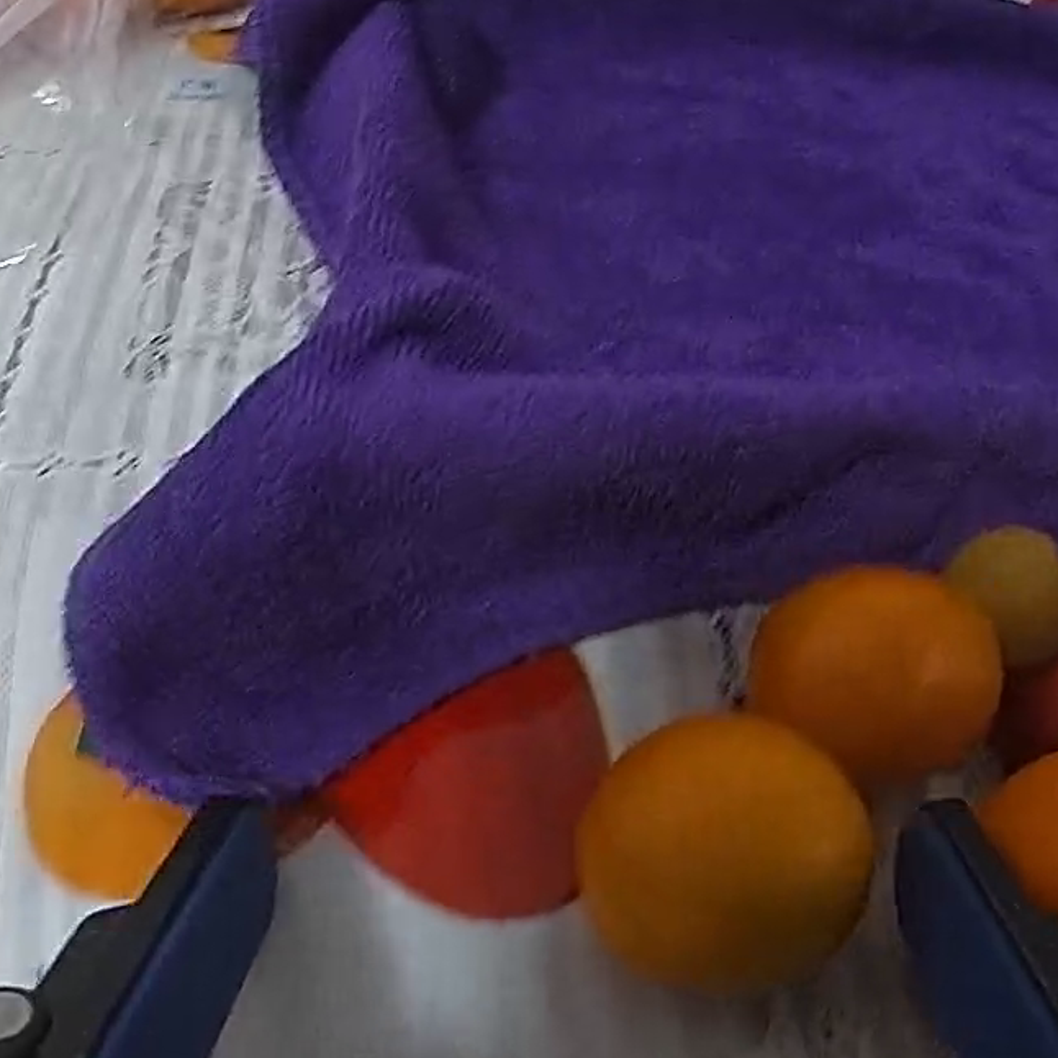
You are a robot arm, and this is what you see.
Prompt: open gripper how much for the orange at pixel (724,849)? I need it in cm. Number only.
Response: 3.4

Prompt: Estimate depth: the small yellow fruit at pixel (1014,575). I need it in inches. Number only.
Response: 5.5

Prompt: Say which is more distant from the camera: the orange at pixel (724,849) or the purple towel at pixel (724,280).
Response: purple towel

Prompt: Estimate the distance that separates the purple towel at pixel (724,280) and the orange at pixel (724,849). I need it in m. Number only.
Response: 0.135

